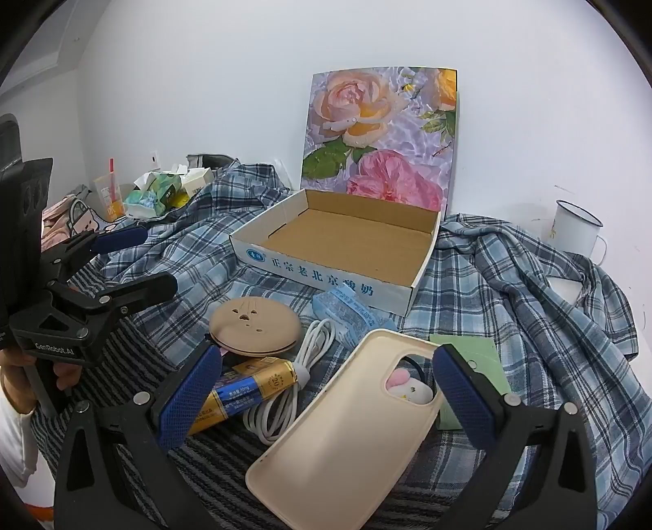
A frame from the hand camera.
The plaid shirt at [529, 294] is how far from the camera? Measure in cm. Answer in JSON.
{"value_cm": 22.0}
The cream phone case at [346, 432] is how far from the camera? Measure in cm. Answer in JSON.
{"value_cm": 12.8}
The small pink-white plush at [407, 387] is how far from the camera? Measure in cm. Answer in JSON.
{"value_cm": 14.9}
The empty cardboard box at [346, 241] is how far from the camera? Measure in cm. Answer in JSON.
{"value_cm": 35.7}
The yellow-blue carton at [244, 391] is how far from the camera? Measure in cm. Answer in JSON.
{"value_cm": 12.9}
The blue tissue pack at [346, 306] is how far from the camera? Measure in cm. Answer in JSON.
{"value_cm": 21.1}
